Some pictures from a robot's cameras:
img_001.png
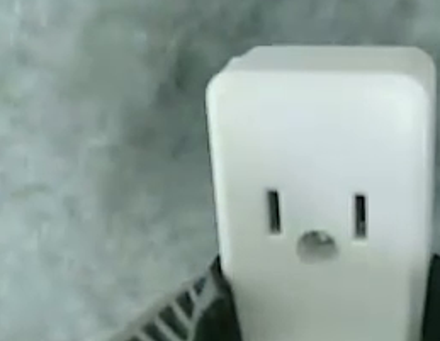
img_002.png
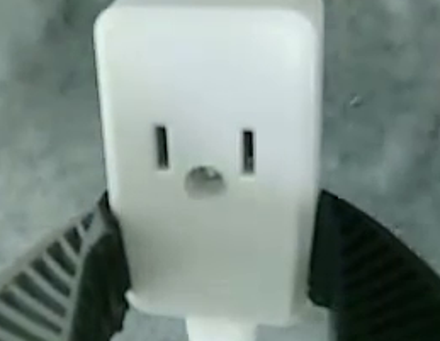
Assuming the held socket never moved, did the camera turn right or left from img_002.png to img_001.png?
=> left
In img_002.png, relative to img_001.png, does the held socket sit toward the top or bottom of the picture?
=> top
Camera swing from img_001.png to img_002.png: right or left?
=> right
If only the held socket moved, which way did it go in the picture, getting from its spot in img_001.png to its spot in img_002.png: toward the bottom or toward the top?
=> toward the top
